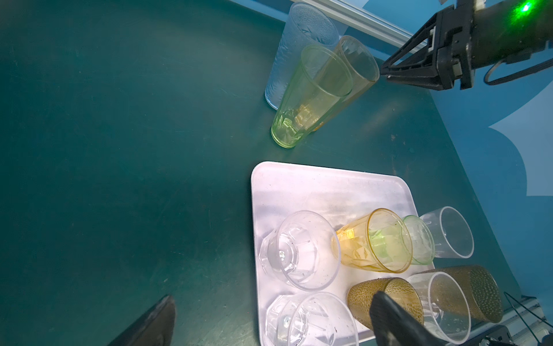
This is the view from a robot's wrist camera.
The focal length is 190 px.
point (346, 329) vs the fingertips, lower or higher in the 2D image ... lower
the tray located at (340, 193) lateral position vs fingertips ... right by 0.14 m
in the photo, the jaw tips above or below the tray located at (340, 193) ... below
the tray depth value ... 0.37 m
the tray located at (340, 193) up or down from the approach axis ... down
